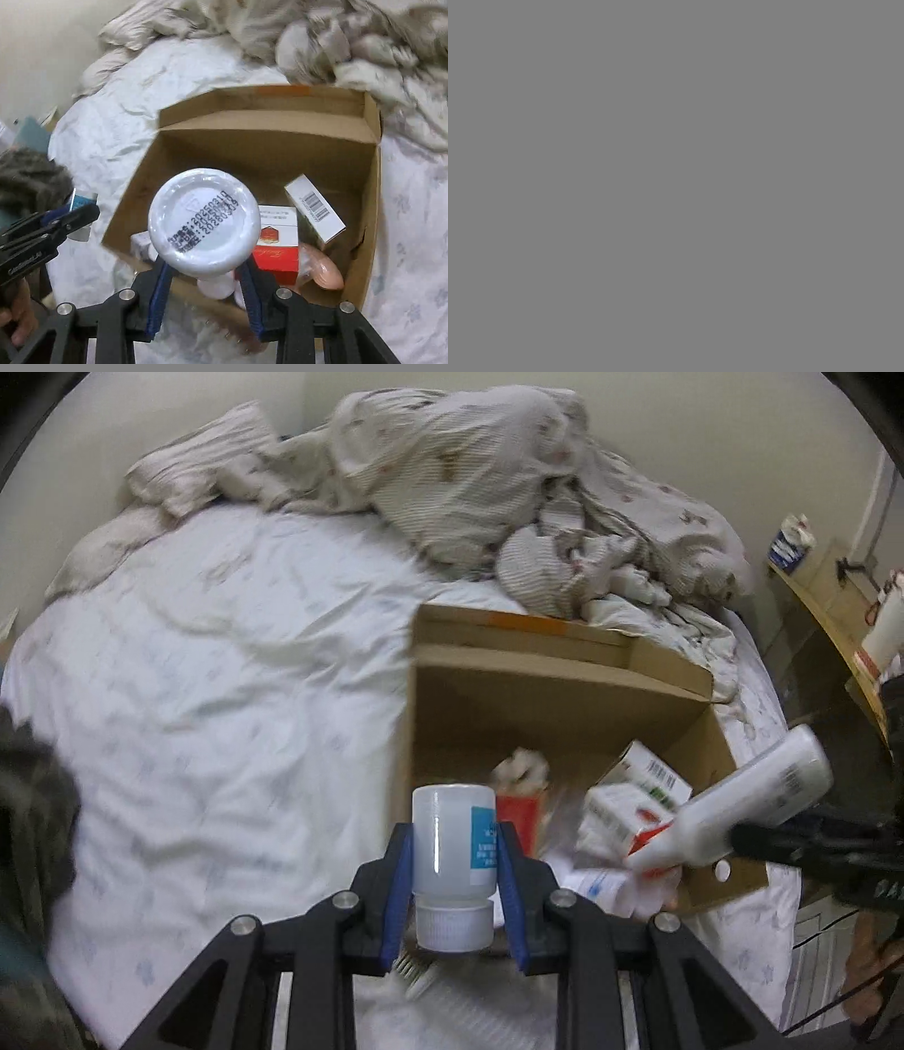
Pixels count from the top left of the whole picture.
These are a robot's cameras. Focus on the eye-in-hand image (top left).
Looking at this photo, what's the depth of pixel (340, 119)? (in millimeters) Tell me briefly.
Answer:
Depth: 263 millimetres.
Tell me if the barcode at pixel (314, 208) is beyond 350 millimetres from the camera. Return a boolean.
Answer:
false
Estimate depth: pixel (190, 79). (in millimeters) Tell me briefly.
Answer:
About 571 millimetres from the camera.
